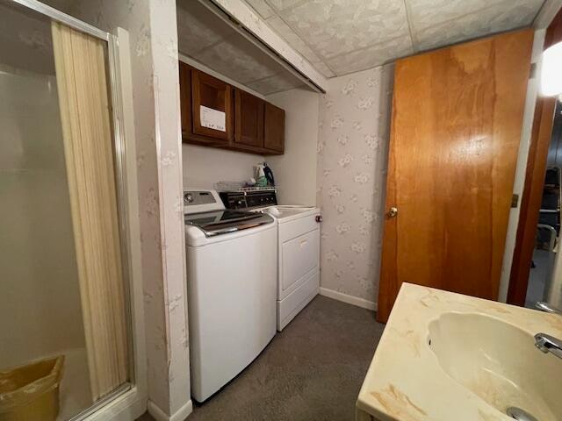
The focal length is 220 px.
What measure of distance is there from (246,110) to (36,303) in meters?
1.81

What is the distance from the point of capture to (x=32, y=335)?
118 cm

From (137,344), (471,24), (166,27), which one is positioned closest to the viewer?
(166,27)

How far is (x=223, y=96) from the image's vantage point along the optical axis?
1.62m

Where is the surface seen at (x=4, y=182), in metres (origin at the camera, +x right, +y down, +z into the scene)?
(-1.37, -0.14, 1.09)

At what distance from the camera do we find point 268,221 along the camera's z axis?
1484mm

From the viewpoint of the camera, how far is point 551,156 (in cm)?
124

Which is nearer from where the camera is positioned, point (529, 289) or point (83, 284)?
point (83, 284)

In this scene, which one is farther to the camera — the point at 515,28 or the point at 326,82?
the point at 326,82

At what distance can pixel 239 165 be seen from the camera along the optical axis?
7.40ft

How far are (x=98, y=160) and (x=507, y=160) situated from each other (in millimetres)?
2278

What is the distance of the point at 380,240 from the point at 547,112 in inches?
49.9

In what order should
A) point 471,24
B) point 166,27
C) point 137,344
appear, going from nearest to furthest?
1. point 166,27
2. point 137,344
3. point 471,24

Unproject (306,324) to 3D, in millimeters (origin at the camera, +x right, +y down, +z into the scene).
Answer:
(220, 966, 1866)

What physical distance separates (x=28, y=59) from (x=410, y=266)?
2609 millimetres

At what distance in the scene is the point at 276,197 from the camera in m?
2.42

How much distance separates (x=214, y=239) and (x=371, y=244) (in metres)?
1.49

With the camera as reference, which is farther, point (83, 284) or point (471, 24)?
point (471, 24)

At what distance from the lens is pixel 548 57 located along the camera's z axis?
79cm

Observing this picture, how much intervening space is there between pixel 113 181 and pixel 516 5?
2.30m

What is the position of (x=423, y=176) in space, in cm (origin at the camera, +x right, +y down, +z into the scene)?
(105, -25, 161)

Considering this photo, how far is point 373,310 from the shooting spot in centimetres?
206

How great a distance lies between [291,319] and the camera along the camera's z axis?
1.90 m
